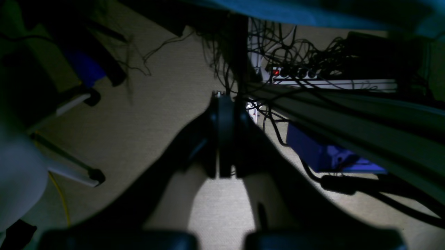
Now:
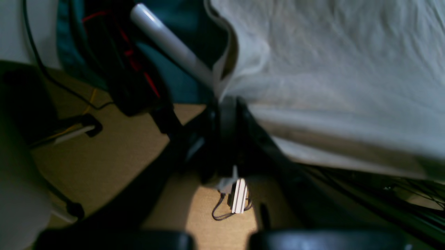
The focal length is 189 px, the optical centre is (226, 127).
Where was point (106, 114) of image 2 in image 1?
[100, 82]
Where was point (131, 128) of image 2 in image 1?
[128, 92]
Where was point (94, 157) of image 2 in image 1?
[100, 126]
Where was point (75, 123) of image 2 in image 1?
[74, 94]
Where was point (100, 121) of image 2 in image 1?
[96, 90]
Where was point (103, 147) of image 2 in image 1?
[106, 115]
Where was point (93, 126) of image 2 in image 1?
[88, 95]
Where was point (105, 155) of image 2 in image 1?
[109, 122]
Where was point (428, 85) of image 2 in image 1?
out of view
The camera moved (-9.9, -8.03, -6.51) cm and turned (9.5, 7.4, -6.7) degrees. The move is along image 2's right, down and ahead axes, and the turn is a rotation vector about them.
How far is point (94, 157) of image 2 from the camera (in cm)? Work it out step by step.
Same point in image 1: (100, 126)
Lens distortion: small
Corrected for the turn = (100, 126) rotated by (-9.5, -7.4, 6.7) degrees = (59, 141)
Shift in x = 59 - 94 = -35 px
Pixels from centre = 59 - 226 = -167 px
Depth = (focal length * move right - pixels from centre * move ahead) / shift = (189 * (-9.9) - (-167) * (-6.51)) / (-35) = (-1871.1 - 1087.17) / (-35) = -2958.27 / (-35) = 84.5 cm
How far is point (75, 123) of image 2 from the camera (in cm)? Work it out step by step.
Same point in image 1: (74, 94)
Lens distortion: small
Corrected for the turn = (74, 94) rotated by (-9.5, -7.4, 6.7) degrees = (37, 103)
Shift in x = 37 - 75 = -38 px
Pixels from centre = 37 - 226 = -189 px
Depth = (focal length * move right - pixels from centre * move ahead) / shift = (189 * (-9.9) - (-189) * (-6.51)) / (-38) = (-1871.1 - 1230.39) / (-38) = -3101.49 / (-38) = 81.6 cm
